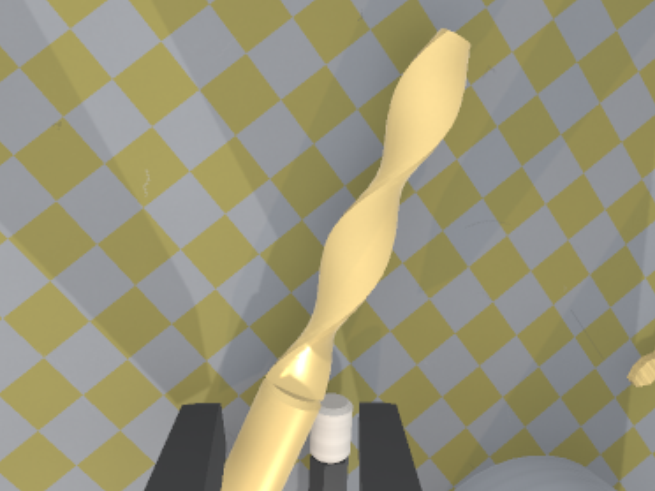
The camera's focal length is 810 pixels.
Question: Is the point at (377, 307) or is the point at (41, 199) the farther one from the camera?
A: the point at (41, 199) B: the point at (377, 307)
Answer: B

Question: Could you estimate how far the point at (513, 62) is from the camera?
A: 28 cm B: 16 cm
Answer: B

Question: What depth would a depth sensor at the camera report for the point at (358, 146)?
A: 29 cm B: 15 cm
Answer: B

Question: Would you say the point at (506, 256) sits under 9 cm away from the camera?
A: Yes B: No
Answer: B

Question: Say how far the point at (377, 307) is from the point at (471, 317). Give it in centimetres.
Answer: 2 cm

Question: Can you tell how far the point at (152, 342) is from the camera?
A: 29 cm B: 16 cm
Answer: B

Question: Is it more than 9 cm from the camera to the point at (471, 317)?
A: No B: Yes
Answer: B

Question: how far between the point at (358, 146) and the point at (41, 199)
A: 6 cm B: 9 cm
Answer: A

